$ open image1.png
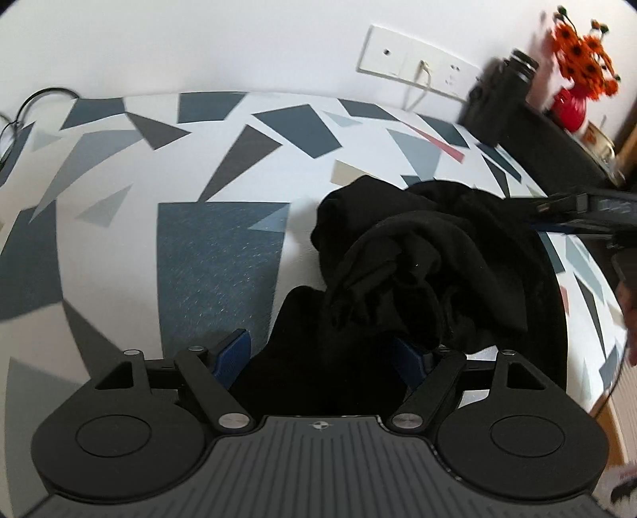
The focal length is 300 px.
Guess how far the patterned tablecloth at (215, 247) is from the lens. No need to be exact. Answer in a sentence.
In camera coordinates, the patterned tablecloth at (215, 247) has a depth of 222 mm.
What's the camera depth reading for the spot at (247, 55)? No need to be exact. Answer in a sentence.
The camera depth at the spot at (247, 55) is 357 mm.
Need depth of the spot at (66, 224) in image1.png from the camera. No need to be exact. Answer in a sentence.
The camera sees the spot at (66, 224) in image1.png at a depth of 193 mm.
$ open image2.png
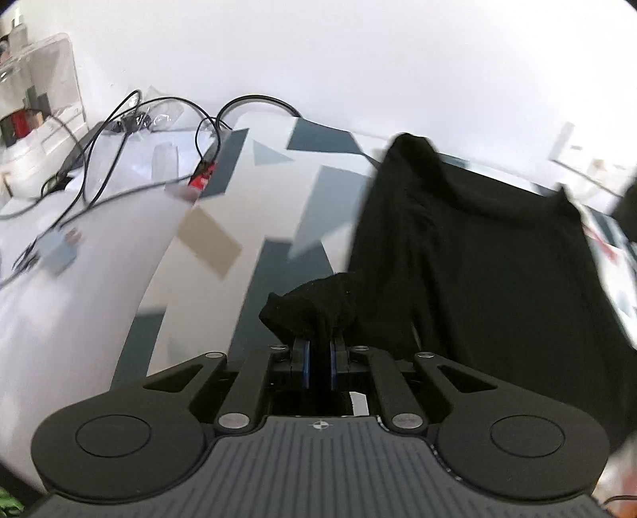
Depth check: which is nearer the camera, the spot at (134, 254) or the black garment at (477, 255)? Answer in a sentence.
Comparing the spot at (134, 254) with the black garment at (477, 255), the nearer to the camera is the spot at (134, 254).
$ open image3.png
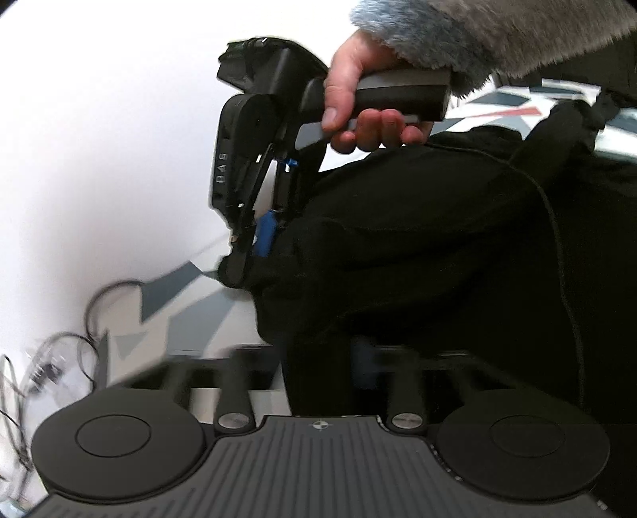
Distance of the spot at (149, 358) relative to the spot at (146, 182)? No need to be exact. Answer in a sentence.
Going straight from the spot at (146, 182) to the spot at (149, 358) covers 215 mm.
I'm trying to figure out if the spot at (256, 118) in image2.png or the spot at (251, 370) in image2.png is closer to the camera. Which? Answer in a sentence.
Between the spot at (256, 118) in image2.png and the spot at (251, 370) in image2.png, the lens is nearest to the spot at (251, 370) in image2.png.
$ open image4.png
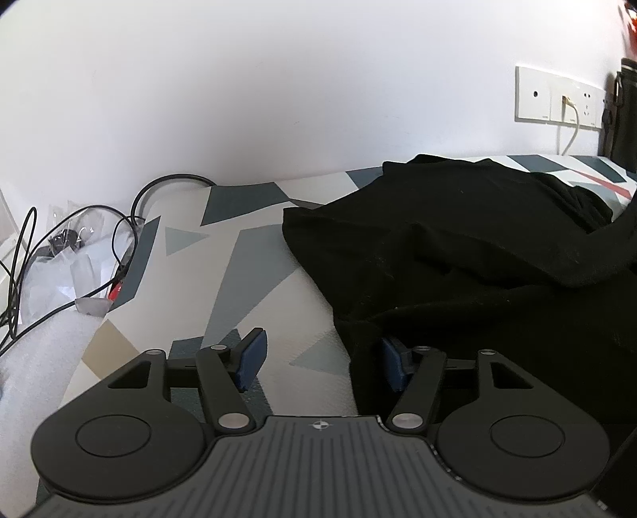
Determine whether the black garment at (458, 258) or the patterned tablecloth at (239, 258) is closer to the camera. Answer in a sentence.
Comparing the black garment at (458, 258) with the patterned tablecloth at (239, 258), the nearer to the camera is the black garment.
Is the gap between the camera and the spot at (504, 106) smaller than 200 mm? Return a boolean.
false
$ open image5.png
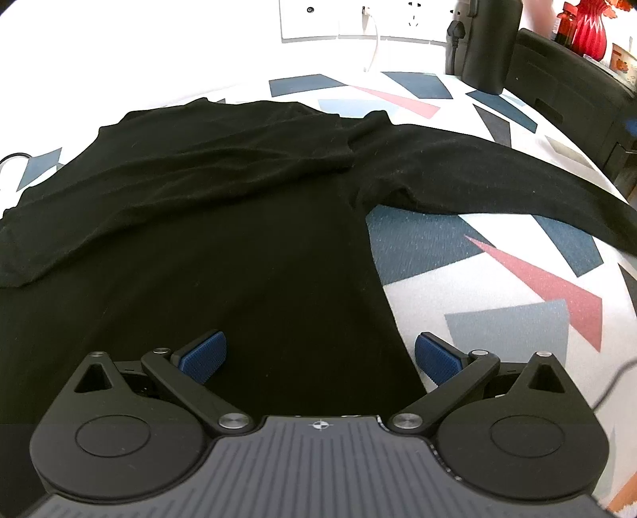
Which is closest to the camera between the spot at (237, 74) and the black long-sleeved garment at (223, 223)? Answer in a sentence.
Of the spot at (237, 74) and the black long-sleeved garment at (223, 223), the lower depth value goes to the black long-sleeved garment at (223, 223).
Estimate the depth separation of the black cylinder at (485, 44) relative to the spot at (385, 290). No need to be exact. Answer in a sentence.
Along the viewing axis, the black cylinder at (485, 44) lies beyond the spot at (385, 290) by 157 mm.
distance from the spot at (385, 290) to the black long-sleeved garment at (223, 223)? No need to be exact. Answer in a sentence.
The distance separating the spot at (385, 290) and the black long-sleeved garment at (223, 223) is roughly 91 mm.
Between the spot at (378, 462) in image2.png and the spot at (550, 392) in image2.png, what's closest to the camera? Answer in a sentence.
Comparing how far the spot at (378, 462) in image2.png and the spot at (550, 392) in image2.png are from the camera, the nearer is the spot at (378, 462) in image2.png.
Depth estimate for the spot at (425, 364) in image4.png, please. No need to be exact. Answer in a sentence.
From where the picture was taken, the spot at (425, 364) in image4.png is about 87 mm away.
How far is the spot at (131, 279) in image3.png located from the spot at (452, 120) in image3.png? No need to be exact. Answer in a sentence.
The distance of the spot at (131, 279) in image3.png from the spot at (452, 120) in image3.png is about 526 mm.
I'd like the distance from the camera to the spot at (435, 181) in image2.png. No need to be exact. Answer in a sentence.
Along the camera's viewing axis, the spot at (435, 181) in image2.png is 336 mm out.
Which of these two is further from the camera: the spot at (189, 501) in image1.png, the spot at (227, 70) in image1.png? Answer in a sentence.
Ranking the spot at (189, 501) in image1.png and the spot at (227, 70) in image1.png by depth, the farther comes out as the spot at (227, 70) in image1.png.
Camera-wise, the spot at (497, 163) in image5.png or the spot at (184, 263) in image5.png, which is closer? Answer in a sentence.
When the spot at (497, 163) in image5.png and the spot at (184, 263) in image5.png are compared by distance to the camera, the closer is the spot at (184, 263) in image5.png.
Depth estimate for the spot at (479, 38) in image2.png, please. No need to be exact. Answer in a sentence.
The camera is separated from the spot at (479, 38) in image2.png by 273 mm.
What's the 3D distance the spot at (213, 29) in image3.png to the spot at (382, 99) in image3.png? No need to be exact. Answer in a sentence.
Going straight from the spot at (213, 29) in image3.png to the spot at (382, 99) in image3.png covers 303 mm.
